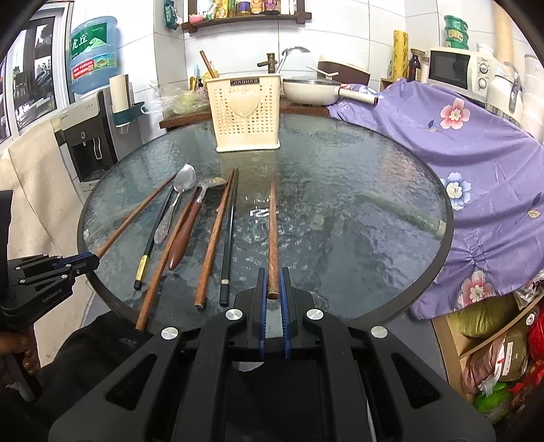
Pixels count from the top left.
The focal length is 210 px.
[request] Depth to the surface at (331, 51), please.
[reply] About 38.3 inches
[request] Depth to the surface at (291, 298), please.
[reply] About 3.6 inches
[request] nearer the camera? the surface at (385, 352) or the surface at (132, 284)
[reply] The surface at (385, 352)
[request] Which is closer: the surface at (399, 171), the surface at (184, 351)?
[reply] The surface at (184, 351)
